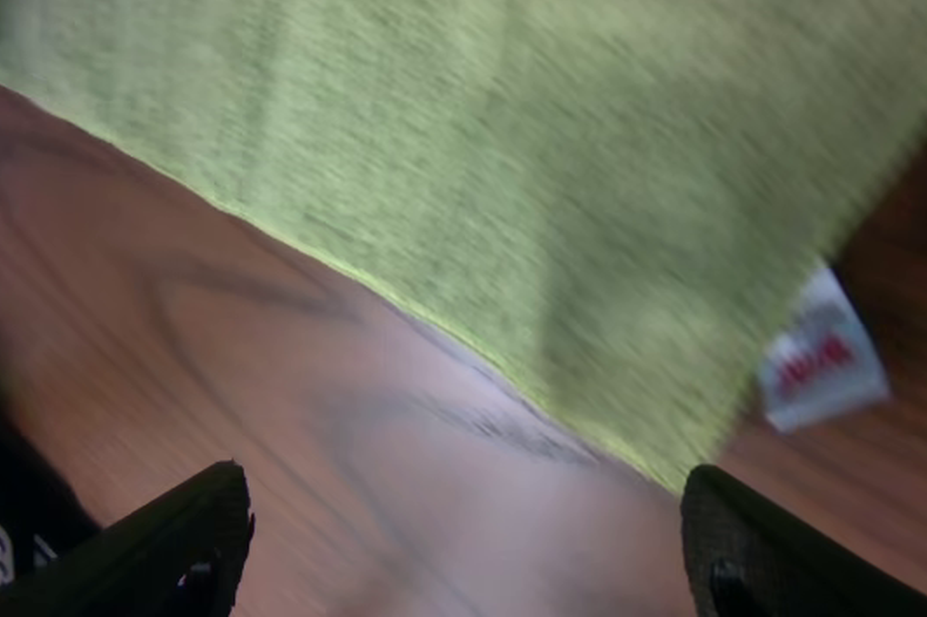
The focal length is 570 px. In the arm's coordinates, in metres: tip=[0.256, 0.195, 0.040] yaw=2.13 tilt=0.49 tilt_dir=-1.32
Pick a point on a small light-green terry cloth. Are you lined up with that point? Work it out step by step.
Small light-green terry cloth: pixel (579, 162)
Spot straight below the gripper: (558, 387)
Offset right in the picture ≈ 0.002 m
Offset up in the picture ≈ 0.054 m
Picture right, in the arm's axes = (cos(yaw), sin(yaw)) = (cos(2.13), sin(2.13)) = (-0.531, 0.848)
Picture up, in the arm's axes = (-sin(yaw), cos(yaw)) = (-0.848, -0.531)
Move = offset right × picture right + offset up × picture up = 0.002 × (-0.531, 0.848) + 0.054 × (-0.848, -0.531) = (-0.047, -0.027) m
Target = tip + move = (0.256, 0.195) + (-0.047, -0.027) = (0.209, 0.168) m
Length of the move = √((-0.047)² + (-0.027)²) = 0.054 m
Lined up (within 0.02 m)? 0.054 ≥ 0.02, so no
